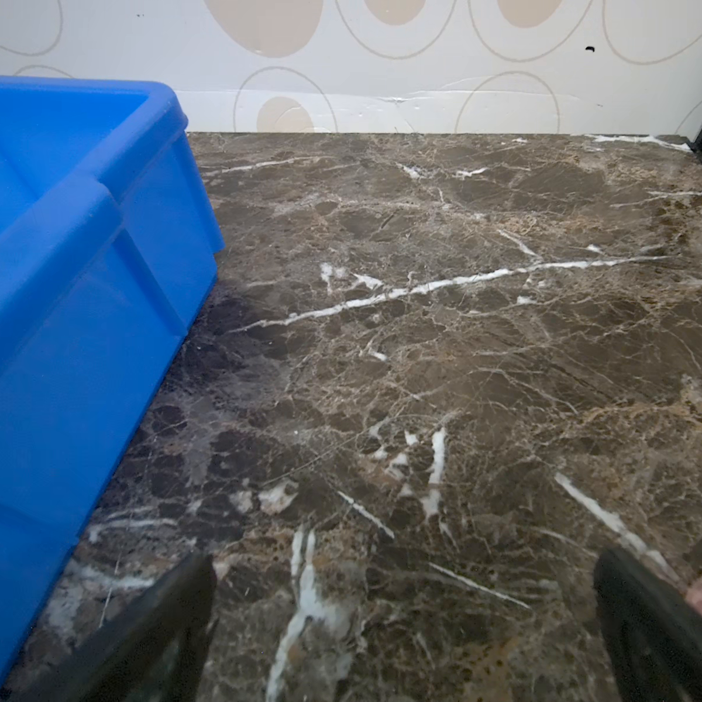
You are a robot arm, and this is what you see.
To center on the plastic bin at (33, 240), the arm must translate left.
The along-axis distance from the fingertips to the plastic bin at (33, 240) works out to 6 cm.
Viewed through the wrist-mounted camera, the plastic bin at (33, 240) is displaced vertically from the gripper's boresight by 6 cm up.
